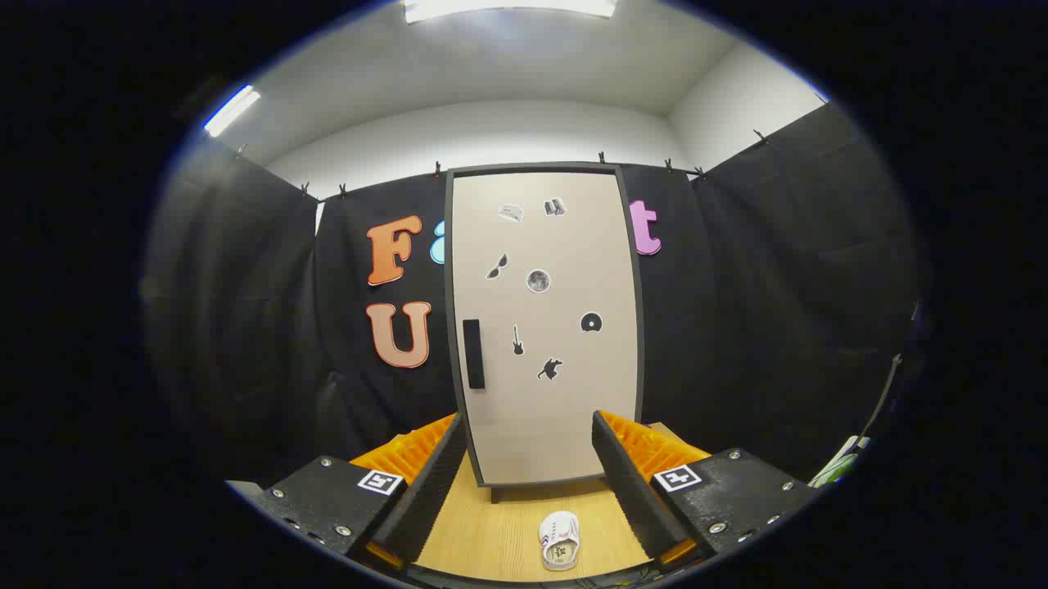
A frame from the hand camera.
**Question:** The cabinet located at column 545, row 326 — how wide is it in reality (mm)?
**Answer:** Looks like 344 mm.

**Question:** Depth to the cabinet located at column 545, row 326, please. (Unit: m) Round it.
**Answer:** Looks like 0.48 m.

